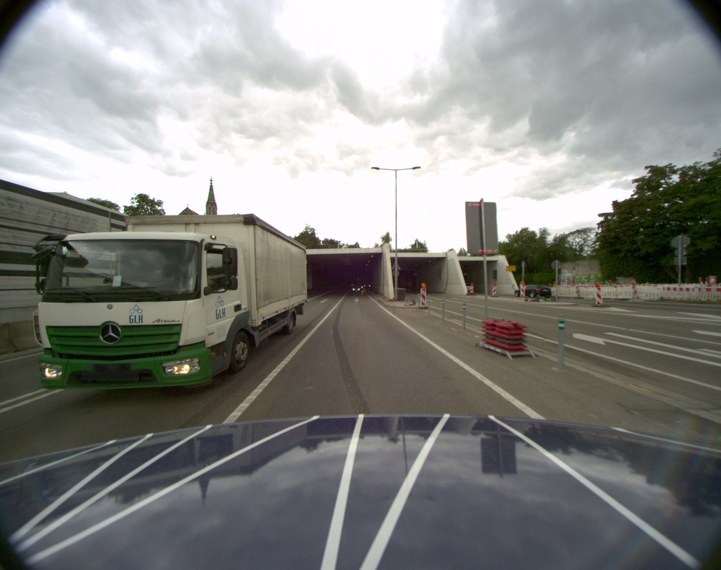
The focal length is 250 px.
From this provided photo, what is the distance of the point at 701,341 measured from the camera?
255 inches

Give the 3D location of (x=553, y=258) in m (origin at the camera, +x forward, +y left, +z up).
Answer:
(46.03, -34.87, 5.38)

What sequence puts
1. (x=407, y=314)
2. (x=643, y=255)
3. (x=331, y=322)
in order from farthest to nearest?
(x=643, y=255)
(x=407, y=314)
(x=331, y=322)

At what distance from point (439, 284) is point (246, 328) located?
1497 inches

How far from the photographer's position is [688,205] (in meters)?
18.9

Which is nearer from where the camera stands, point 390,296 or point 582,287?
point 390,296

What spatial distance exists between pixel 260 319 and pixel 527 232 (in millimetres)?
53872

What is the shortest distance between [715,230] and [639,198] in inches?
211

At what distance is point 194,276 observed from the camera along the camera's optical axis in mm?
4416

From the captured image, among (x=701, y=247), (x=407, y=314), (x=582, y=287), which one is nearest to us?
(x=407, y=314)

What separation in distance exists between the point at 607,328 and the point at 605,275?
2658cm

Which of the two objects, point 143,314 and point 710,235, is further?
point 710,235

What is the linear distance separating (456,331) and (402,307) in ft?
26.5

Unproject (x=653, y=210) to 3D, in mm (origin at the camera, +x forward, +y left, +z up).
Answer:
(20762, -23931, 6327)

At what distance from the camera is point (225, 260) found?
14.4 ft

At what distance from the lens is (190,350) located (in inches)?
137

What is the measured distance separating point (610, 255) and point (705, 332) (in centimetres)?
2489

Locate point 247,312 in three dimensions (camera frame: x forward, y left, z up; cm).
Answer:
(519, 234, -50)

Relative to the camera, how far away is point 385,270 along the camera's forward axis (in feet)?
92.7

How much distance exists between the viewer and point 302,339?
8.10m

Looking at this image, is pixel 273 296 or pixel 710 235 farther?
pixel 710 235

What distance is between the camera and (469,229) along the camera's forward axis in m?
5.95

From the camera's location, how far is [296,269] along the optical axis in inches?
341
